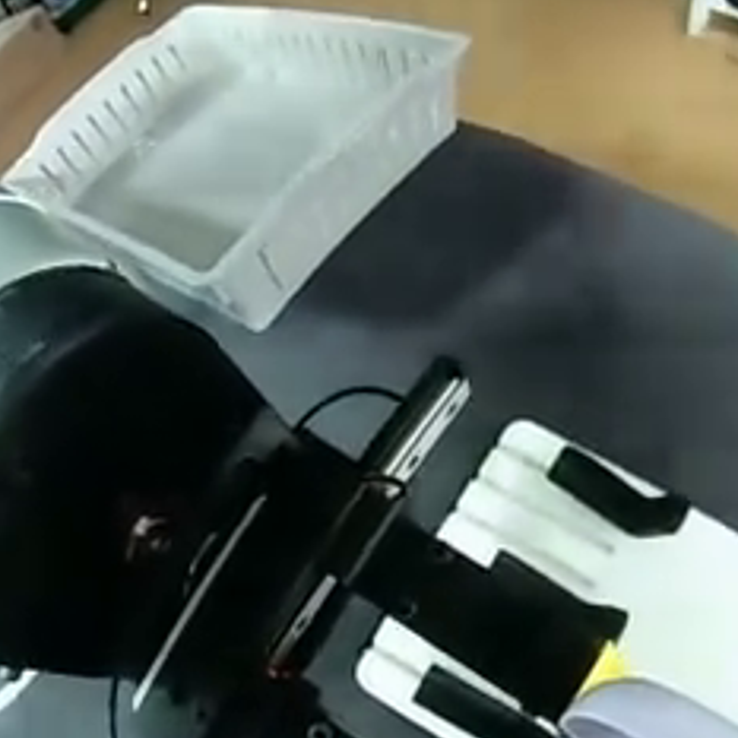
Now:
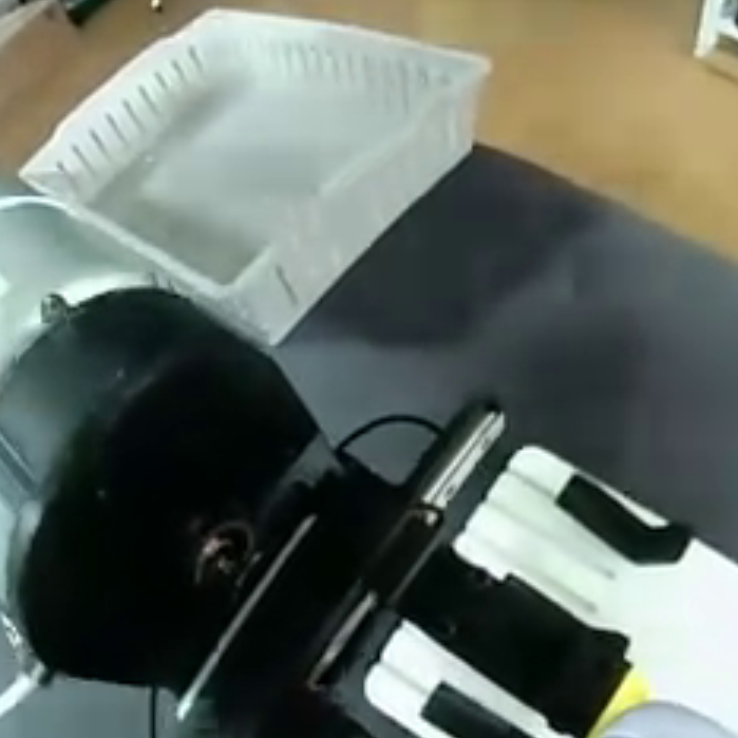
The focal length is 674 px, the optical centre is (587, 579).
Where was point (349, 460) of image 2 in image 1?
[307, 435]
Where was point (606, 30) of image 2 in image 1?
[596, 10]
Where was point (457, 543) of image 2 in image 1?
[445, 521]
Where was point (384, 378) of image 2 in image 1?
[373, 358]
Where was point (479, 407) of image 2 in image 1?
[441, 373]
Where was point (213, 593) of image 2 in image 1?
[149, 574]
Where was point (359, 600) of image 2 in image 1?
[319, 579]
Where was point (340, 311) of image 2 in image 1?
[326, 294]
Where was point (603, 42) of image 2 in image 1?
[593, 23]
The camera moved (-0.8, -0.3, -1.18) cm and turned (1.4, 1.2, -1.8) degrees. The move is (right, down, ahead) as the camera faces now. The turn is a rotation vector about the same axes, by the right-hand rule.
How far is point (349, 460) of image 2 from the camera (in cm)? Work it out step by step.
Match in image 1: (307, 435)
Lens distortion: too large to triangulate
Depth by eye ≈ 14.9 cm
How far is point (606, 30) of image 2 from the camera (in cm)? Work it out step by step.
Match in image 1: (596, 10)
Lens distortion: too large to triangulate
Depth by eye ≈ 152.6 cm
